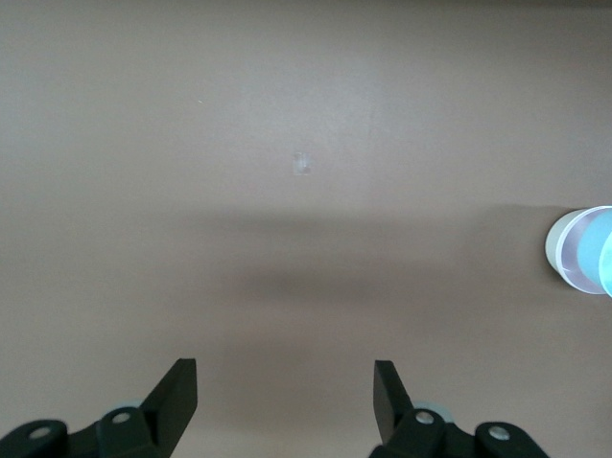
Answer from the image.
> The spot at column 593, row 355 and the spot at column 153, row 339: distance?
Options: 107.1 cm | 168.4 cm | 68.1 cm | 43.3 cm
68.1 cm
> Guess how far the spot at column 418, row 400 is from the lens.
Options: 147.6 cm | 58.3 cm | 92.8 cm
58.3 cm
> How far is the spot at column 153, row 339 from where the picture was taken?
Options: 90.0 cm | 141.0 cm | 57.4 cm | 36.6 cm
57.4 cm
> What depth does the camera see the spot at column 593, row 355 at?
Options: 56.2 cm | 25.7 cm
56.2 cm
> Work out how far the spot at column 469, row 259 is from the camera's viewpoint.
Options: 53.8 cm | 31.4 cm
53.8 cm
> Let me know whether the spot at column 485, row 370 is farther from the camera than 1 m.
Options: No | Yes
No
